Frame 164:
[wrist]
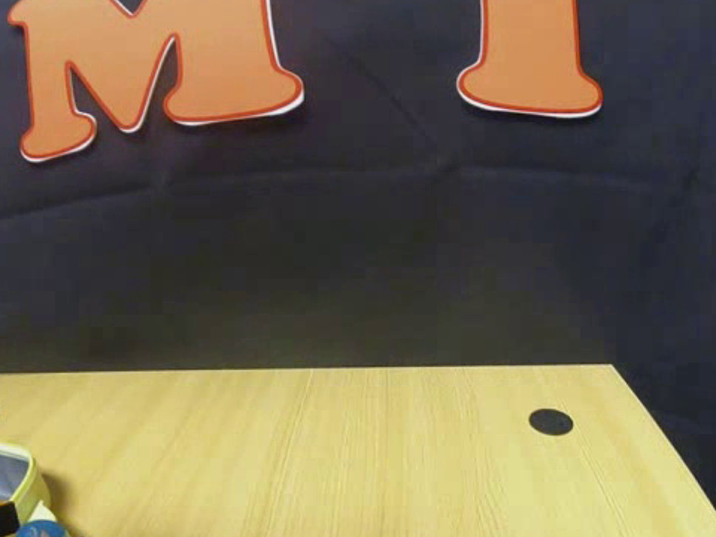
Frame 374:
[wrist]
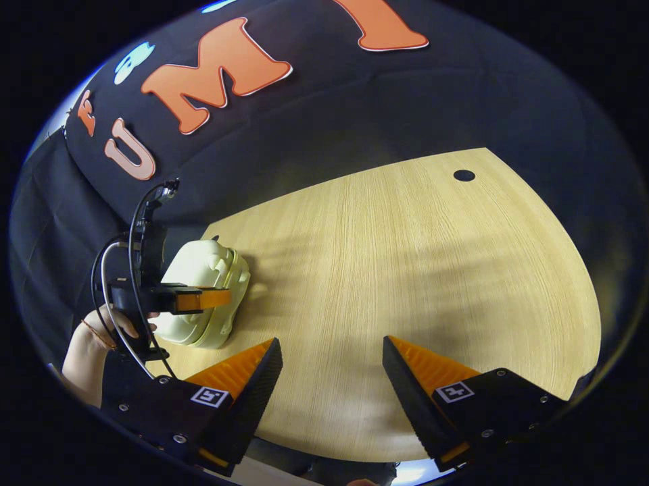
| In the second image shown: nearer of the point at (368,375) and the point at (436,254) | the point at (368,375) |
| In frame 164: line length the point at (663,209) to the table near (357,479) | 19.8 in |
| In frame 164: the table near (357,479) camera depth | 16.4 in |
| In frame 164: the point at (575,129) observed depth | 18.6 in |
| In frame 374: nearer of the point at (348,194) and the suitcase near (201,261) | the suitcase near (201,261) |
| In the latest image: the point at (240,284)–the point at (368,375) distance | 13.2 in |
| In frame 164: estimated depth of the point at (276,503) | 15.2 in |
